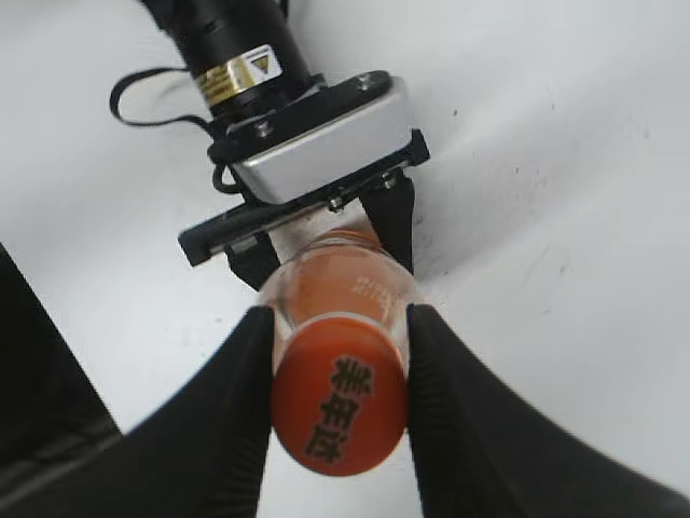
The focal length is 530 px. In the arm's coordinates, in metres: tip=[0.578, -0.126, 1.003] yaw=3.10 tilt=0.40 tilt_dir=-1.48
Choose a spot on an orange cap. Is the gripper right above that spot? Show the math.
Orange cap: at (340, 394)
Where the gripper would land: (342, 350)
Gap right in the image ≈ 0.000 m
Gap up in the image ≈ -0.004 m
Image right, in the arm's axes = (cos(yaw), sin(yaw)) = (cos(3.10), sin(3.10)) = (-0.999, 0.042)
Image up, in the arm's axes = (-sin(yaw), cos(yaw)) = (-0.042, -0.999)
Move = gap right × image right + gap up × image up = 0.000 × (-0.999, 0.042) + (-0.004) × (-0.042, -0.999) = (0.000, 0.004) m
Goal = tip + move = (0.578, -0.126) + (0.000, 0.004) = (0.578, -0.122) m
Distance to move = √(0.000² + 0.004²) = 0.004 m
Lined up (within 0.02 m)? 0.004 < 0.02, so yes
